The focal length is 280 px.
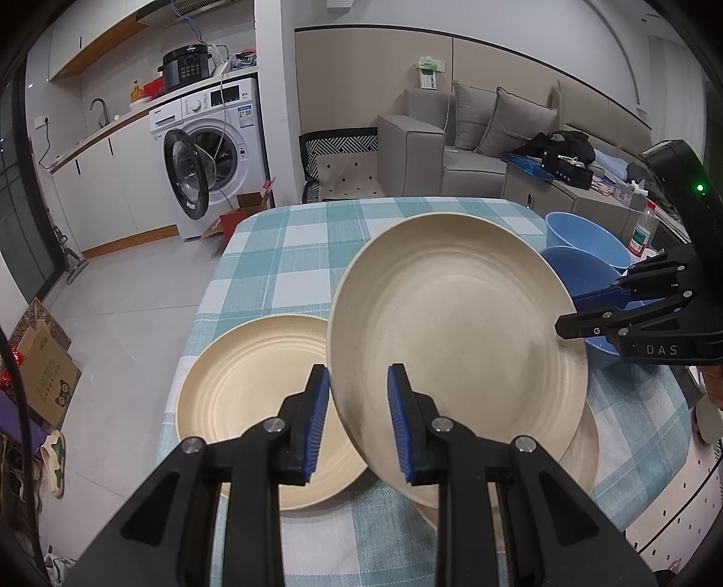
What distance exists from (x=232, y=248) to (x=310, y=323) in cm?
27.4

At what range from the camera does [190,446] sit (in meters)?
0.06

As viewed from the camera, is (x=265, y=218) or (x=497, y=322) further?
(x=265, y=218)

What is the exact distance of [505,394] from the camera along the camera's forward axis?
0.536 feet

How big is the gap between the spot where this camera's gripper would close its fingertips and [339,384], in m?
0.01

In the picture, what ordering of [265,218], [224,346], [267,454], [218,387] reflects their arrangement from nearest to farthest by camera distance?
[267,454]
[218,387]
[224,346]
[265,218]

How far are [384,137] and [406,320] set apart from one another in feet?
5.26

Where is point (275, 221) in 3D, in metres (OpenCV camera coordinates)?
(-0.171, -0.161, 0.532)

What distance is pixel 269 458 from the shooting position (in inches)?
2.52

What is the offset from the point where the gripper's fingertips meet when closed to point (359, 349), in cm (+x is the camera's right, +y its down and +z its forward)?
(0.0, -0.7, 2.6)

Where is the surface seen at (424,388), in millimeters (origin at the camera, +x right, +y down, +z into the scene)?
(39, 53, 157)

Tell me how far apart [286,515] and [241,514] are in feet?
0.58

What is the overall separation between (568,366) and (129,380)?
3.910 feet

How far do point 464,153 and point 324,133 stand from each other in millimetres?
914

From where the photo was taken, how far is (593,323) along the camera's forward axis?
0.14m

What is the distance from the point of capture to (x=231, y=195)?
4.232ft

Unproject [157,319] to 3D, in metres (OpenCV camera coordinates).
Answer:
(-0.871, 0.083, 0.965)

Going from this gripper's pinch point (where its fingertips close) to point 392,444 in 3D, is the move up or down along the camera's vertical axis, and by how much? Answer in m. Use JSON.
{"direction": "down", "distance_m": 0.041}

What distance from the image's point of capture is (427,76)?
1.32m

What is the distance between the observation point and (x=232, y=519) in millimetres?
41

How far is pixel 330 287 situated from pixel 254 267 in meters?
0.14

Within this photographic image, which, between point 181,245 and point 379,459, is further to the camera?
point 181,245

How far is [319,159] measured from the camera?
173.6cm

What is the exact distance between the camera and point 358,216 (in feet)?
1.73

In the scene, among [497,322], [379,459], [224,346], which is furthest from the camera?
[224,346]

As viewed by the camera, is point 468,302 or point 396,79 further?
point 396,79

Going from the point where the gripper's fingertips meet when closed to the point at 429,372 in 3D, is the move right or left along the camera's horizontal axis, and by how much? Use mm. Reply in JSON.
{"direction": "right", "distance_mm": 43}
